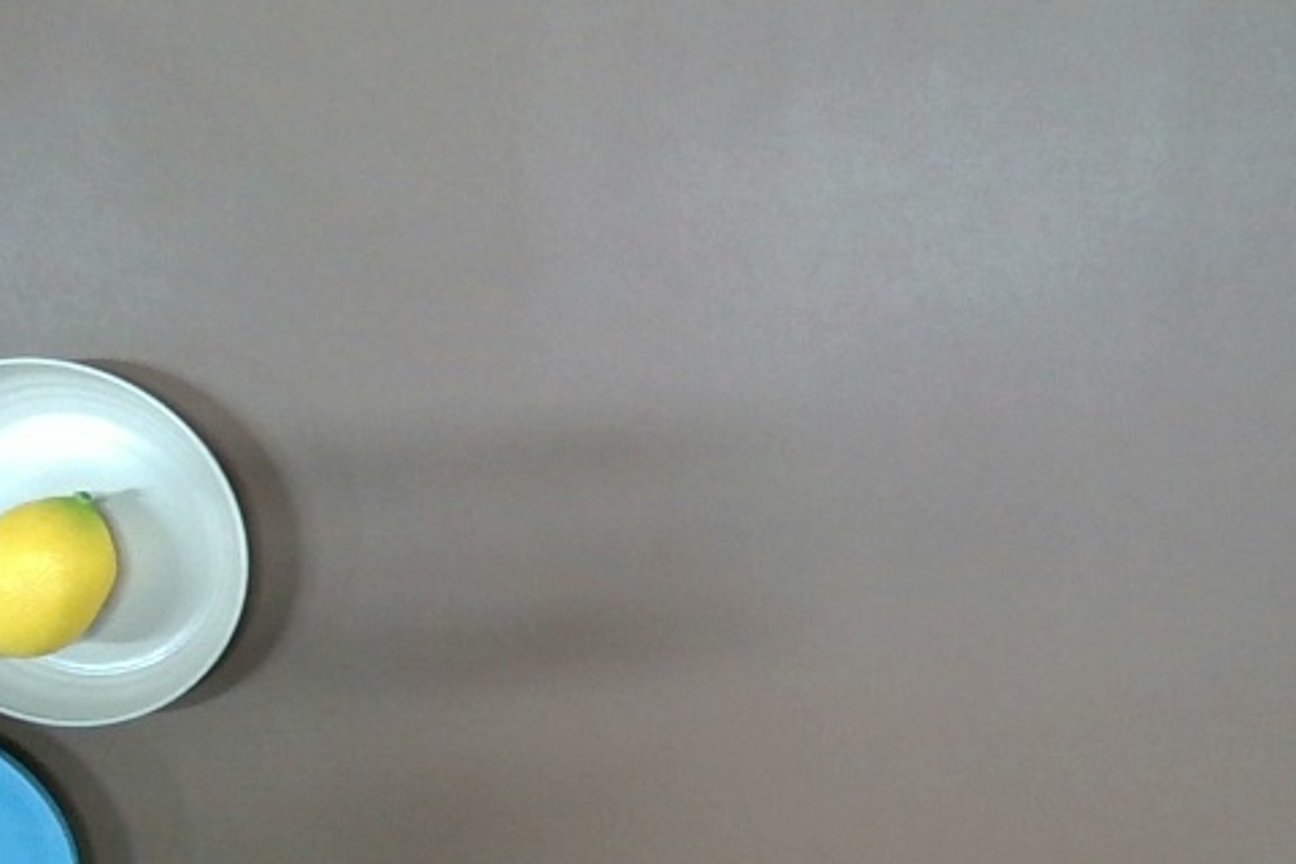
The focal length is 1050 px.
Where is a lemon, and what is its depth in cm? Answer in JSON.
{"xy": [36, 573], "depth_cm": 51.6}
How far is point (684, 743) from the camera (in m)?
0.61
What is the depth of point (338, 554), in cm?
57.5
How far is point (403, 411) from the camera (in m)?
0.56
